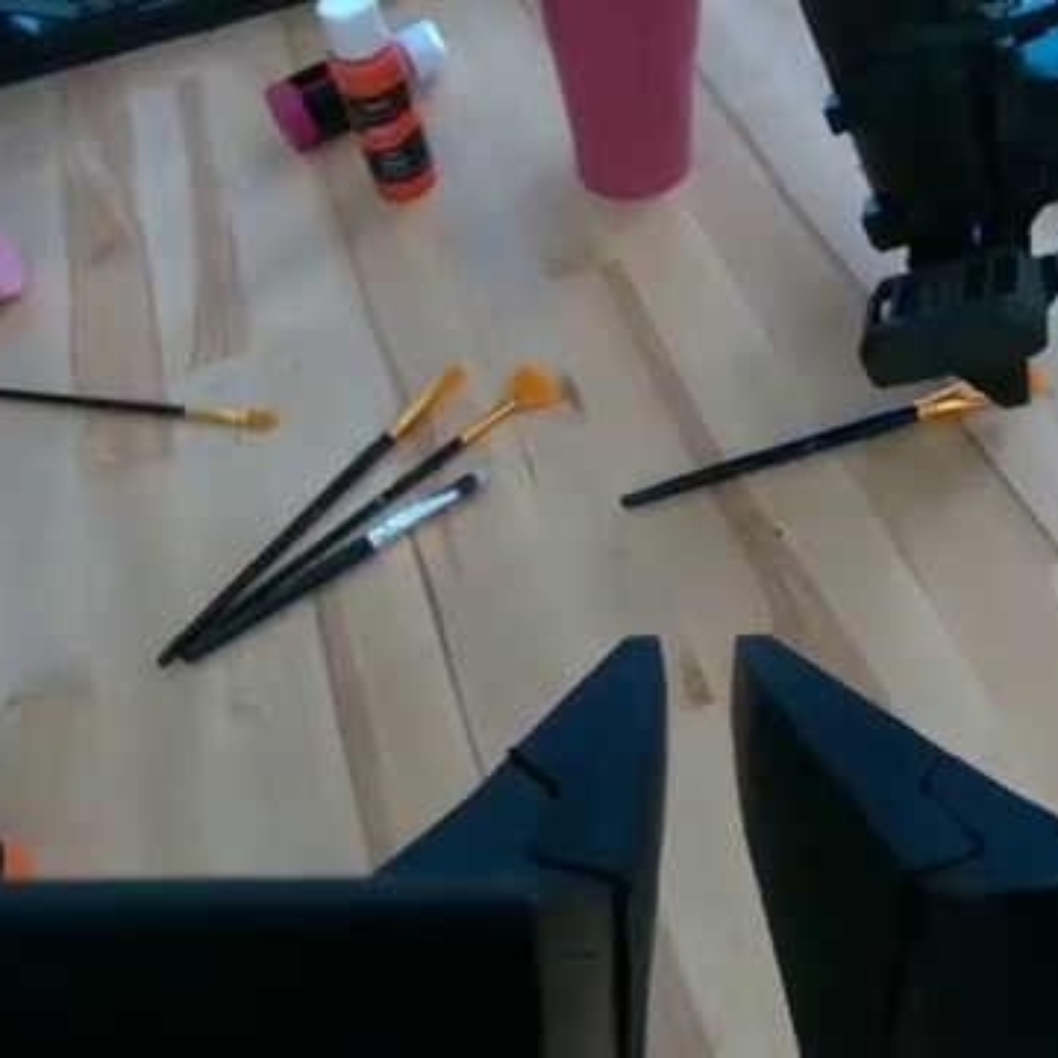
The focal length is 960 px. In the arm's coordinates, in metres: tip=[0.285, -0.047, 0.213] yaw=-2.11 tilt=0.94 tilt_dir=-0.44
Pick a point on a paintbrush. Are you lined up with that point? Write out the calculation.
Paintbrush: pixel (451, 377)
Where the gripper would land if lowered straight down: (751, 971)
Error right in the picture ~ -0.118 m
Error up in the picture ~ 0.243 m
Picture right, in the arm's axes = (cos(yaw), sin(yaw)) = (cos(-2.11), sin(-2.11)) = (-0.513, -0.858)
Picture up, in the arm's axes = (-sin(yaw), cos(yaw)) = (0.858, -0.513)
Move = error right * picture right + error up * picture up = -0.118 * (-0.513, -0.858) + 0.243 * (0.858, -0.513) = (0.269, -0.023) m
Goal = tip + move = (0.285, -0.047) + (0.269, -0.023) = (0.554, -0.070) m
Distance to move = sqrt(0.269**2 + (-0.023)**2) = 0.270 m
Lined up (within 0.02 m)? 0.270 >= 0.02, so no
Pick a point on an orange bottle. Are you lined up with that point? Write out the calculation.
Orange bottle: pixel (368, 57)
Where the gripper would land if lowered straight down: (751, 971)
Error right in the picture ~ -0.147 m
Error up in the picture ~ 0.366 m
Picture right, in the arm's axes = (cos(yaw), sin(yaw)) = (cos(-2.11), sin(-2.11)) = (-0.513, -0.858)
Picture up, in the arm's axes = (-sin(yaw), cos(yaw)) = (0.858, -0.513)
Move = error right * picture right + error up * picture up = -0.147 * (-0.513, -0.858) + 0.366 * (0.858, -0.513) = (0.389, -0.062) m
Goal = tip + move = (0.285, -0.047) + (0.389, -0.062) = (0.674, -0.109) m
Distance to move = sqrt(0.389**2 + (-0.062)**2) = 0.394 m
Lined up (within 0.02 m)? 0.394 >= 0.02, so no
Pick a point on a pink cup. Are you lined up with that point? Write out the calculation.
Pink cup: pixel (621, 160)
Where the gripper would land if lowered straight down: (751, 971)
Error right in the picture ~ -0.039 m
Error up in the picture ~ 0.355 m
Picture right, in the arm's axes = (cos(yaw), sin(yaw)) = (cos(-2.11), sin(-2.11)) = (-0.513, -0.858)
Picture up, in the arm's axes = (-sin(yaw), cos(yaw)) = (0.858, -0.513)
Move = error right * picture right + error up * picture up = -0.039 * (-0.513, -0.858) + 0.355 * (0.858, -0.513) = (0.325, -0.149) m
Goal = tip + move = (0.285, -0.047) + (0.325, -0.149) = (0.610, -0.196) m
Distance to move = sqrt(0.325**2 + (-0.149)**2) = 0.358 m
Lined up (within 0.02 m)? 0.358 >= 0.02, so no
